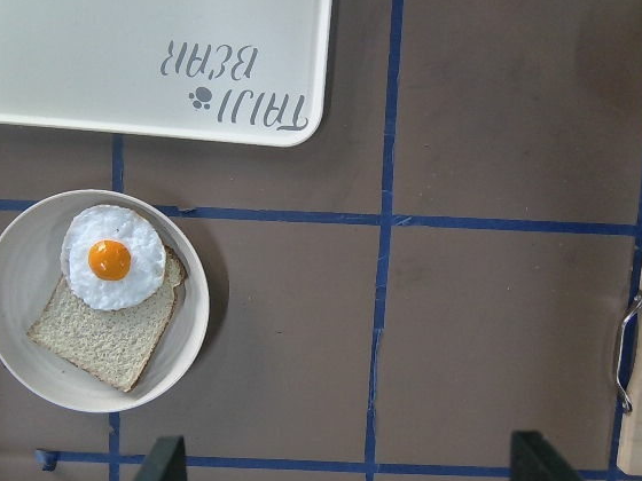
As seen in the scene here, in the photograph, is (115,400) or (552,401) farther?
(552,401)

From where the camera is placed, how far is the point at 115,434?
495mm

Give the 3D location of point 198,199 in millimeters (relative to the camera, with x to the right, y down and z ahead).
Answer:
(-110, -37, 480)

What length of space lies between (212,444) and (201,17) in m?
0.39

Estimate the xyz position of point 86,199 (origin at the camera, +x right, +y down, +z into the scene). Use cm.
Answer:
(-20.2, -3.5, 45.5)

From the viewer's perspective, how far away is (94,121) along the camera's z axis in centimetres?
47.0

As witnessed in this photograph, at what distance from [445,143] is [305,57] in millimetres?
146

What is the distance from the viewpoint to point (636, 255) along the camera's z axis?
50.1cm

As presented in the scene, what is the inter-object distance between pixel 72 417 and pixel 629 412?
1.718 feet

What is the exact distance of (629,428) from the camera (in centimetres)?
50.5

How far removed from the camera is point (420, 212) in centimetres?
48.9

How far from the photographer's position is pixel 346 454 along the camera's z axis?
50.6cm

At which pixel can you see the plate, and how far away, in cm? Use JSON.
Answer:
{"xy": [10, 323], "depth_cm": 46.8}

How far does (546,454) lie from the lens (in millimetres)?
129

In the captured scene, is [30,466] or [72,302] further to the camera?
[30,466]

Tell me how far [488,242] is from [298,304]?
184 mm

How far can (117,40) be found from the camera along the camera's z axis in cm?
46.6
